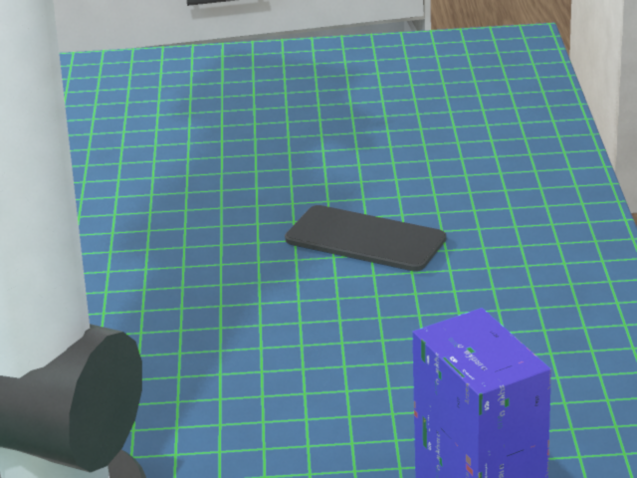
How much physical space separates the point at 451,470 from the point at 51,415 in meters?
0.297

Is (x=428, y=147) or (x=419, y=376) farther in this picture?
(x=428, y=147)

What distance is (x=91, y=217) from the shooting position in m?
1.785

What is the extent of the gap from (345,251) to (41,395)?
51.4 cm

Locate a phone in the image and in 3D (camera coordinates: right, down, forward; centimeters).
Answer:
(366, 237), at (4.8, -0.1, 171.0)

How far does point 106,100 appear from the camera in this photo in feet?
6.617

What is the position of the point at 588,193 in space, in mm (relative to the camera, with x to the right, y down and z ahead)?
(279, -47, 1780)

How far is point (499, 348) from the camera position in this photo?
4.104 feet

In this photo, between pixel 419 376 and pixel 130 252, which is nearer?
pixel 419 376

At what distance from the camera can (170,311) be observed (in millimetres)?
1628

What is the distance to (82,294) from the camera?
1255 mm

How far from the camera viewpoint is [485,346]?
4.114ft

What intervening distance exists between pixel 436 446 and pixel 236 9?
1.398m

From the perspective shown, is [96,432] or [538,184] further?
[538,184]

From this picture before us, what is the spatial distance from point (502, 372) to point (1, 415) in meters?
0.365

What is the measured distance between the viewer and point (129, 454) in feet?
4.573

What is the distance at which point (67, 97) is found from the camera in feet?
6.655

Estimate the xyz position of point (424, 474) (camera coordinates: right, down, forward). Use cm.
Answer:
(8.2, 18.1, 132.9)
